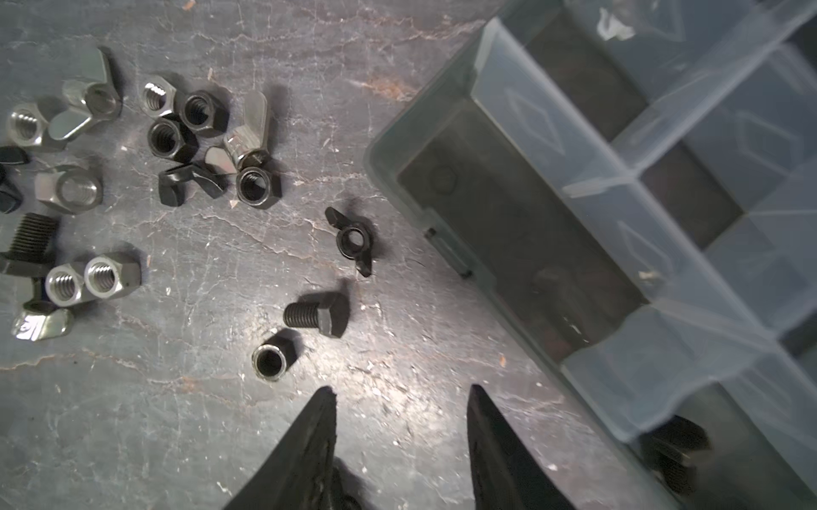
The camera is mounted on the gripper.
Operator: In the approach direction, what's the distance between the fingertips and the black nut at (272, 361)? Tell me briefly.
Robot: 62 mm ahead.
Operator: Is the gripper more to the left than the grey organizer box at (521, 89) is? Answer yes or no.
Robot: yes
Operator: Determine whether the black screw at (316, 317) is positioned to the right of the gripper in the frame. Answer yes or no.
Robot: no
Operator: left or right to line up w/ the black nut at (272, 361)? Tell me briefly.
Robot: From what I can see, left.
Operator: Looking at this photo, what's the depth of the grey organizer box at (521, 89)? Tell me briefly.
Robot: Roughly 111 mm from the viewpoint.
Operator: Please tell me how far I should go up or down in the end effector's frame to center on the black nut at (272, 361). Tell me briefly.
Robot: It's 46 mm down in the gripper's frame.
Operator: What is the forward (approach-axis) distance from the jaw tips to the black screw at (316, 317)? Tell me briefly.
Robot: Close to 61 mm.
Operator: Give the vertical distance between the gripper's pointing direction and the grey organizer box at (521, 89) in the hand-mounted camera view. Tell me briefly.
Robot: It's 89 mm up.
